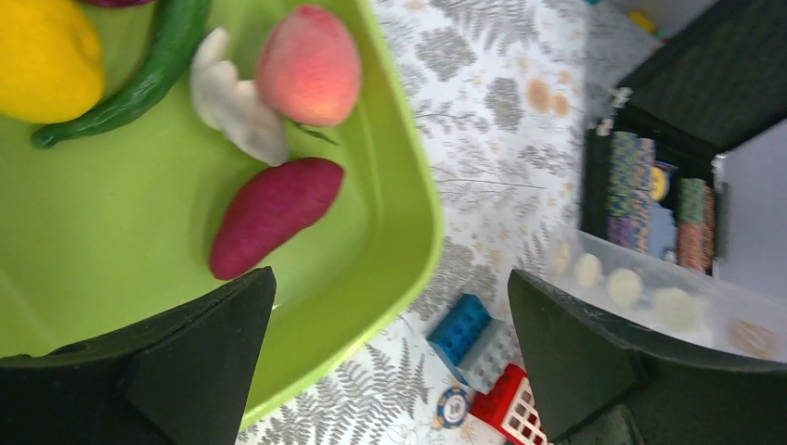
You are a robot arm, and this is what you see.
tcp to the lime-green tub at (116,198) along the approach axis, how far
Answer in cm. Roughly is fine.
10cm

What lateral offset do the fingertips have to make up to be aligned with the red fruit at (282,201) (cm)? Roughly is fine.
left 7cm

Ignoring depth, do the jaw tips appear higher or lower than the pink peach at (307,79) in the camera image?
lower

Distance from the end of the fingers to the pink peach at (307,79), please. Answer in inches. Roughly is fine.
6in

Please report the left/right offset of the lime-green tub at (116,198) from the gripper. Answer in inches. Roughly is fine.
left 7in

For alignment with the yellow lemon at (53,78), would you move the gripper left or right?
left

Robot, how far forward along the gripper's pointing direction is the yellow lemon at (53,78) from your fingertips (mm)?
102mm

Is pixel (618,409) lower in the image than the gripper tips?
yes

